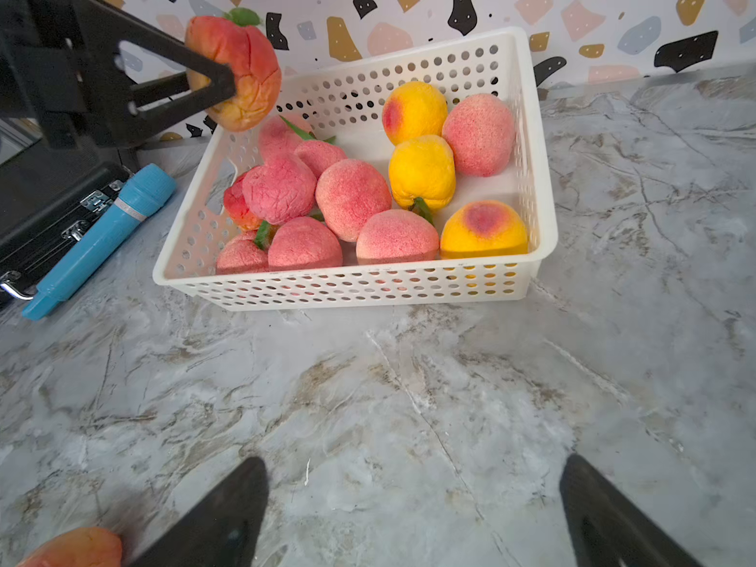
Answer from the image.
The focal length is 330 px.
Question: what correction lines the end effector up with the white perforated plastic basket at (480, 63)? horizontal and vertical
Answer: Right 0.067 m; up 0.133 m.

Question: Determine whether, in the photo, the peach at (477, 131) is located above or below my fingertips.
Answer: Above.

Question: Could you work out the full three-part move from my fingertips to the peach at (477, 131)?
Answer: Right 0.055 m; up 0.074 m; forward 0.266 m.

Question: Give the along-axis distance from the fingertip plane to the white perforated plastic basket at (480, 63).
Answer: 0.348 m.

